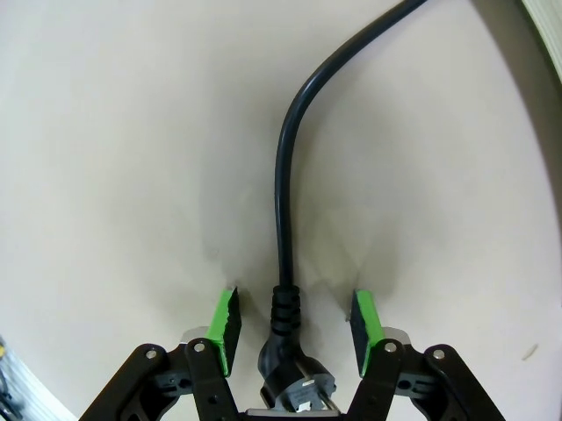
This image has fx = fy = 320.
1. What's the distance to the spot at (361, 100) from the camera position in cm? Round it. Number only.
13
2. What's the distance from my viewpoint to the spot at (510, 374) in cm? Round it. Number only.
18
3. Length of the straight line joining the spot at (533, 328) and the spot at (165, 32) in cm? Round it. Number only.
28
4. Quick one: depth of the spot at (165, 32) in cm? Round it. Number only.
12
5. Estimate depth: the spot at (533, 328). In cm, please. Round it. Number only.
16
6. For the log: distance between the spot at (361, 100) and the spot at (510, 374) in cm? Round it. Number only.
22
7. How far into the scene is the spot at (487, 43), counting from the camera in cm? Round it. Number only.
11
